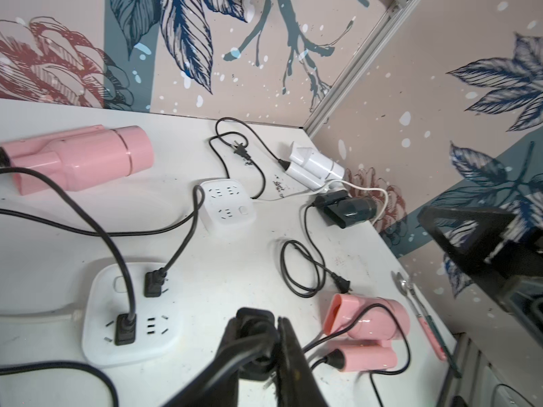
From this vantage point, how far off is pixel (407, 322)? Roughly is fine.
From where the picture was taken, pixel (407, 322) is about 0.43 m away.
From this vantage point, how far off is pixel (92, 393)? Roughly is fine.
From where the picture was taken, pixel (92, 393) is about 0.21 m away.
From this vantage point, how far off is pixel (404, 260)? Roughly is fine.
From where the picture was taken, pixel (404, 260) is about 0.71 m away.
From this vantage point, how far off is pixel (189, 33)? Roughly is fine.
From where the picture was taken, pixel (189, 33) is about 0.43 m away.
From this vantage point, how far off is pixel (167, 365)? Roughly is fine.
From where the picture was taken, pixel (167, 365) is about 0.26 m away.
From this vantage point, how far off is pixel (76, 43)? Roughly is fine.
From where the picture was taken, pixel (76, 43) is about 0.34 m away.
